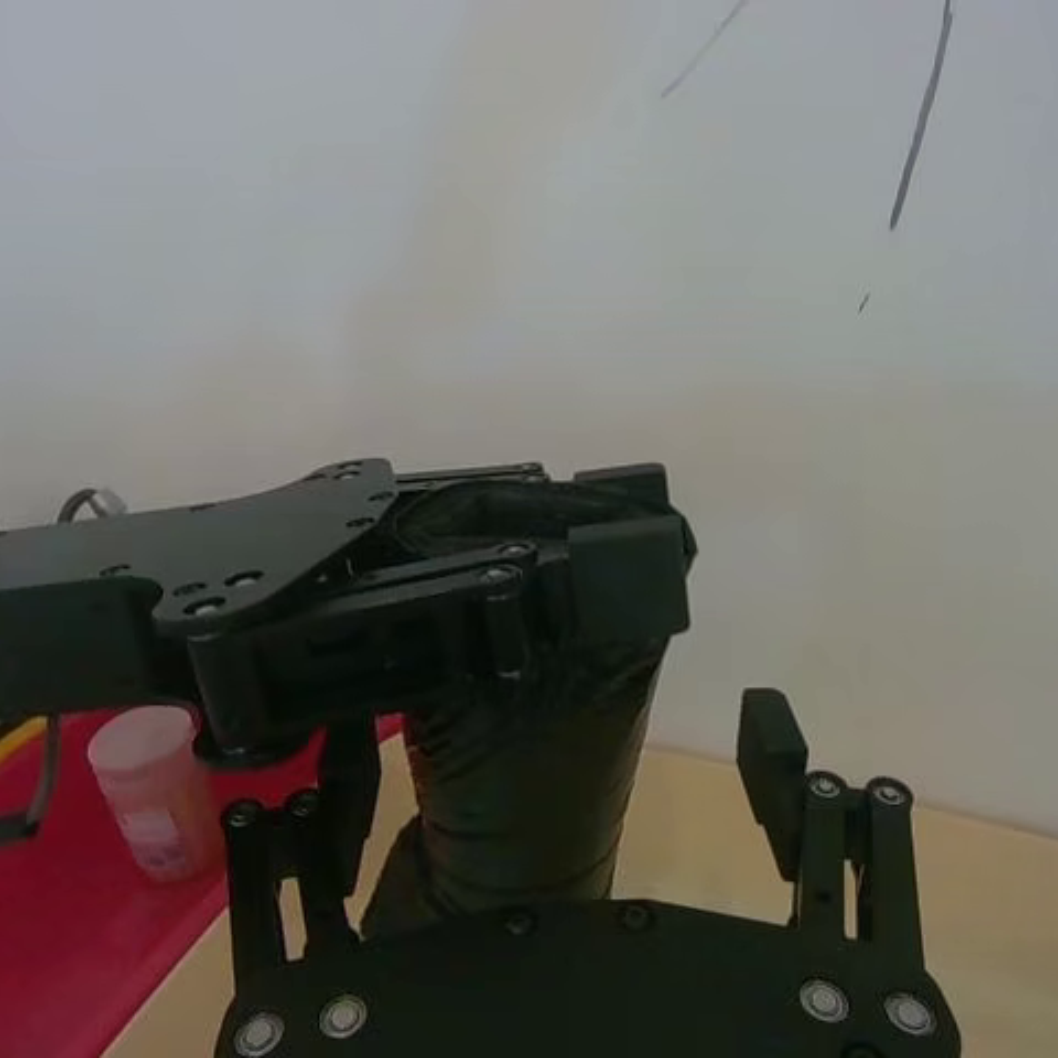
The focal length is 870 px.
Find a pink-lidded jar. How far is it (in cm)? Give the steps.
Position in the image: (150, 776)
Endpoints: (112, 809), (208, 777)
Size in the image = √((208 - 112)² + (809 - 777)²) = 101 px
Real size ≈ 4.7 cm
Depth = focal length × real size / size in the image = 870 × 4.7 / 101 = 40.5 cm
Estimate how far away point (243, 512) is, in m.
0.172
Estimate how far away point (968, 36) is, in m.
0.239
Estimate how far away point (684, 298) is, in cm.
30.8
